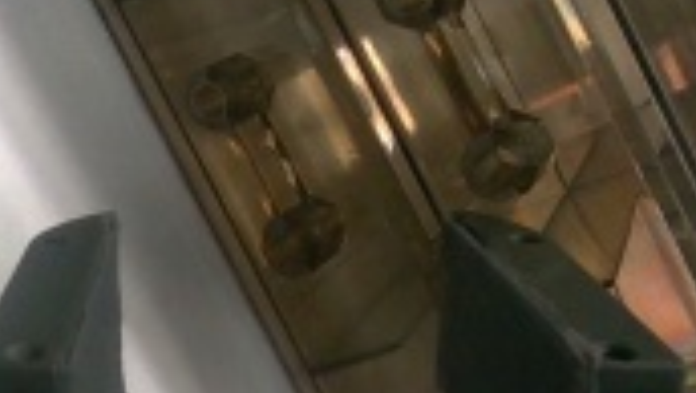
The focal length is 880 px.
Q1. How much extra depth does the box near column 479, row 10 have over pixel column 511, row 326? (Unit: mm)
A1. 34 mm

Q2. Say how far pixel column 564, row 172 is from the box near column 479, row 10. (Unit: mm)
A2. 24 mm

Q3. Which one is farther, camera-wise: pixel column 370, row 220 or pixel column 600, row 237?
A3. Pixel column 370, row 220

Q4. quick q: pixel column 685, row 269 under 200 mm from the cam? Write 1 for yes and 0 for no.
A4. 1

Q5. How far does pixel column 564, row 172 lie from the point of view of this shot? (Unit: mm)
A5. 123 mm

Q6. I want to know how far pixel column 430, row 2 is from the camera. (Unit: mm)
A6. 116 mm

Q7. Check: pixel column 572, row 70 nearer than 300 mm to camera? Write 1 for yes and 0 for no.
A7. 1

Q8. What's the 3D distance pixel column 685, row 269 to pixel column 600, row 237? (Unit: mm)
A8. 16 mm

